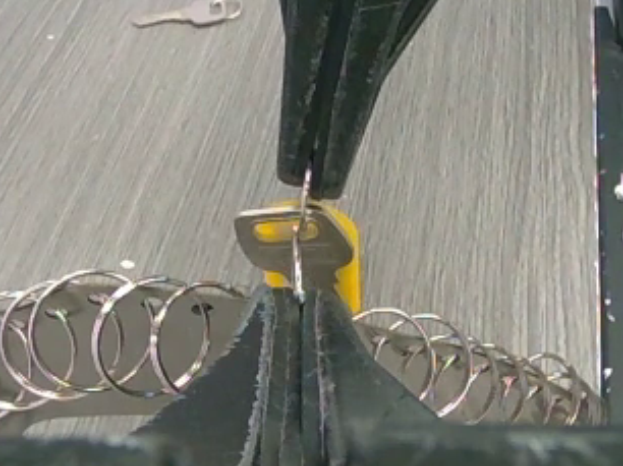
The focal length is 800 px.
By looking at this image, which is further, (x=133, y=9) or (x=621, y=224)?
(x=133, y=9)

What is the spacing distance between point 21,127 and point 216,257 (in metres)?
0.135

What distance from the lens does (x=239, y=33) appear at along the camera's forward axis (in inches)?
16.82

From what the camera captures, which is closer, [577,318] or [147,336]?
[147,336]

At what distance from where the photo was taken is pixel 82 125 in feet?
1.277

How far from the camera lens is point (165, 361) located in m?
0.151

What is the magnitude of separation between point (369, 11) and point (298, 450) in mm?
80

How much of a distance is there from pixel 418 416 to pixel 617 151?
0.982 ft

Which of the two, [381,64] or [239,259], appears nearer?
[381,64]

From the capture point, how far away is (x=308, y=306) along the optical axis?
0.132 metres

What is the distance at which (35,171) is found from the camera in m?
0.372

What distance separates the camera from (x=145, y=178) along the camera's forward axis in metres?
0.364

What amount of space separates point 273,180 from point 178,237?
0.050 meters

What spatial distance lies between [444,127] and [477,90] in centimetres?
3.0

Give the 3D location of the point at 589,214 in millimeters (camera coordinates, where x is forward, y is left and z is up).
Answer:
(332, -116, 8)

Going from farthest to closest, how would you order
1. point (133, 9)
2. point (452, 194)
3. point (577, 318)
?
point (133, 9)
point (452, 194)
point (577, 318)

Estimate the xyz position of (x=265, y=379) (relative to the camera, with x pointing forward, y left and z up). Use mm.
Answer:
(98, 6, -18)

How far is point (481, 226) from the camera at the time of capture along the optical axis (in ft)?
1.091

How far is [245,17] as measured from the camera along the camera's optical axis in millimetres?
436

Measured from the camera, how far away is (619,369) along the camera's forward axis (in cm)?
28.7

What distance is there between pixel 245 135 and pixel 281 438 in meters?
0.304

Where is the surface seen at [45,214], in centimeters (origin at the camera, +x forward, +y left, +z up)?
(35.4, 11.8, 0.8)

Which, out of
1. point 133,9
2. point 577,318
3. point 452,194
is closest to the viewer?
point 577,318
